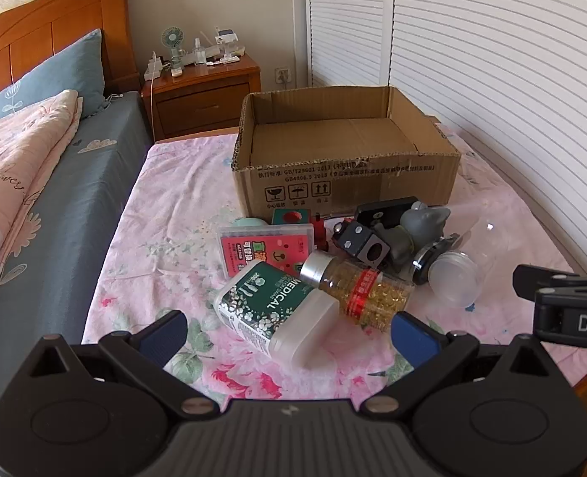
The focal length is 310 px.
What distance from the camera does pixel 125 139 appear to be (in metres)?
0.810

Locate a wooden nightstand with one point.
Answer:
(205, 92)

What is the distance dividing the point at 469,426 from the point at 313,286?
0.682 feet

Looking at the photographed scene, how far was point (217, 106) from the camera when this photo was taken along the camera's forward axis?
1128mm

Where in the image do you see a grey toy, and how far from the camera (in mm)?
(419, 226), 275 mm

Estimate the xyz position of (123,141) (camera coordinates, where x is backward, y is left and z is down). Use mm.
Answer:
(-798, 500, -287)

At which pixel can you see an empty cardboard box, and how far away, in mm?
[348, 167], 304 mm

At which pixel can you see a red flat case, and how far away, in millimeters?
[268,245], 276 millimeters

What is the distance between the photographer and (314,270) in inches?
10.01

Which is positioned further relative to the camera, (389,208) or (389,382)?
(389,208)

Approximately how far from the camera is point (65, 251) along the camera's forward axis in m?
0.461

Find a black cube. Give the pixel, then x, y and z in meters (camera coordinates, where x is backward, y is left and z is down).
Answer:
[367,249], at (-0.258, -0.062, 0.009)

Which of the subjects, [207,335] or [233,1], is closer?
[207,335]

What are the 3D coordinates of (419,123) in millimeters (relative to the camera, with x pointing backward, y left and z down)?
(-397, -177, -162)

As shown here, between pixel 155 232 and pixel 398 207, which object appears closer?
pixel 398 207

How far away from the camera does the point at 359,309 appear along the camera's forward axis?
0.772ft

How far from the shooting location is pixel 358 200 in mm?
335

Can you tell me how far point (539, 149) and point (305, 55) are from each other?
1.324 meters

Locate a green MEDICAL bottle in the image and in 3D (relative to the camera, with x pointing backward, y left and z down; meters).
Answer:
(277,306), at (-0.228, 0.012, 0.050)

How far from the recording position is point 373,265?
270 mm

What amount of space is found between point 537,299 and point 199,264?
0.294m

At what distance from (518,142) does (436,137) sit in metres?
0.273

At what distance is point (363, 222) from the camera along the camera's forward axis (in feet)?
0.991
